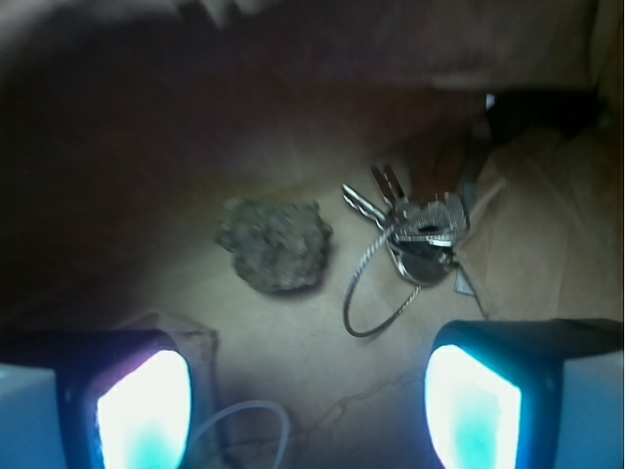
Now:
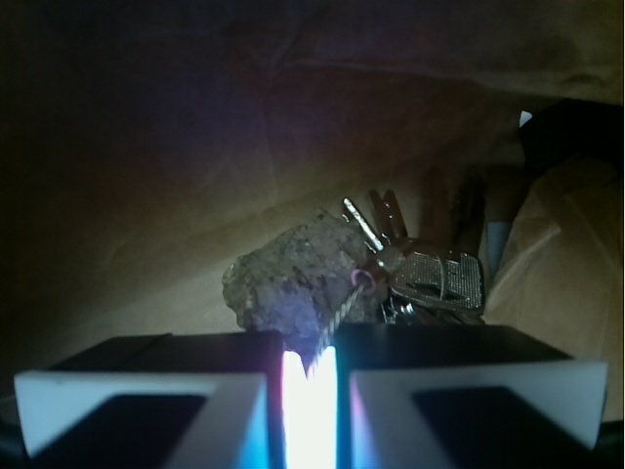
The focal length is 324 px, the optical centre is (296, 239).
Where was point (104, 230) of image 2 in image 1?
[182, 204]
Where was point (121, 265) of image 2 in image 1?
[193, 230]
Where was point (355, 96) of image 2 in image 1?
[353, 97]
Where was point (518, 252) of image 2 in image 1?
[478, 200]
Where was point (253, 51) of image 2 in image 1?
[281, 75]
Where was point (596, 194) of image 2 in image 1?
[549, 155]
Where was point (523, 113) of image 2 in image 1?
[488, 96]
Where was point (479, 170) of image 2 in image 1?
[455, 144]
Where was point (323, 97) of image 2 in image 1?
[330, 100]
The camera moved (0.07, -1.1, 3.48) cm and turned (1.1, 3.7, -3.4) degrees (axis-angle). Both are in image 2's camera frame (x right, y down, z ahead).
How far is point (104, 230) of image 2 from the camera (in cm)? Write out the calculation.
Match in image 1: (182, 204)
Lens distortion: small
Without the rotation = (182, 204) rotated by (-1.1, -3.7, 3.4) degrees = (160, 202)
Shift in x = 160 - 104 = 56 px
Pixels from centre = 160 - 296 = -136 px
Depth = (focal length * move right - pixels from centre * move ahead) / shift = (324 * 0.07 - (-136) * 3.48) / 56 = (22.68 - (-473.28)) / 56 = 495.96 / 56 = 8.9 cm
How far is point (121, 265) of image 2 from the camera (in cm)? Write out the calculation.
Match in image 1: (193, 230)
Lens distortion: small
Without the rotation = (193, 230) rotated by (-1.1, -3.7, 3.4) degrees = (170, 229)
Shift in x = 170 - 121 = 49 px
Pixels from centre = 170 - 296 = -126 px
Depth = (focal length * move right - pixels from centre * move ahead) / shift = (324 * 0.07 - (-126) * 3.48) / 49 = (22.68 - (-438.48)) / 49 = 461.16 / 49 = 9.4 cm
